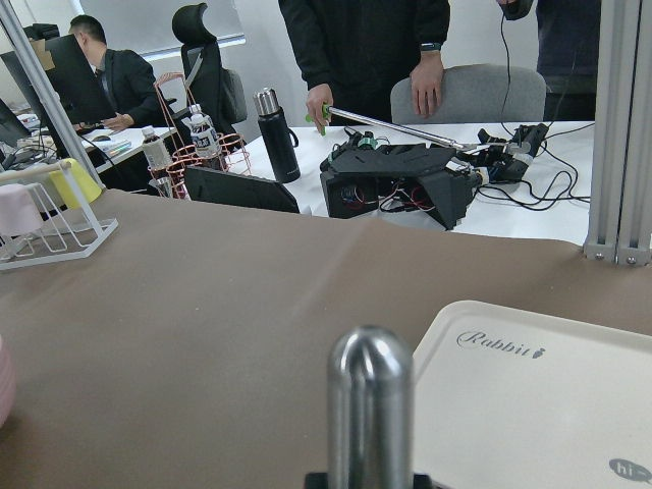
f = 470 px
Is the spot at (x=275, y=437) nearer to the point the photo was taken from than the spot at (x=501, y=292)?
Yes.
The spot at (x=275, y=437) and the spot at (x=170, y=352): distance?
9 in.
camera to the spot at (x=104, y=193) distance pls
49 in.
What's the range from the camera to the spot at (x=170, y=352)?
24 in.
how far away is the spot at (x=303, y=243) from the spot at (x=501, y=292)
13 in.
